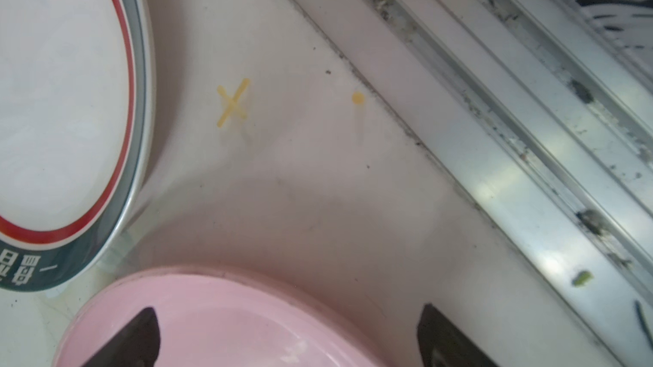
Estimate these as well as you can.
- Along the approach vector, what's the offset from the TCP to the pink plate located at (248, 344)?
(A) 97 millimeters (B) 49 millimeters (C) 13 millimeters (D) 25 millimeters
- D
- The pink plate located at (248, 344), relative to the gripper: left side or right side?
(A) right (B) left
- B
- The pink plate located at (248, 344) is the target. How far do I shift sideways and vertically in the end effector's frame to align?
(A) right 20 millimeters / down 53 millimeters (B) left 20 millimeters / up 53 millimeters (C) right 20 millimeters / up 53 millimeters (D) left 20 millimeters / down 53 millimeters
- D
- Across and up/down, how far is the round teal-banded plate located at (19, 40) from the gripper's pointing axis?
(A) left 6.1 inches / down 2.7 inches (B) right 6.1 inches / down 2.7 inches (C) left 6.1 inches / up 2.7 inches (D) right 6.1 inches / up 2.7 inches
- C
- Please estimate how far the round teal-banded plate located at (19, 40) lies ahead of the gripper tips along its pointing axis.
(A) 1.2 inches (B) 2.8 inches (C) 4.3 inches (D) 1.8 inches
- C
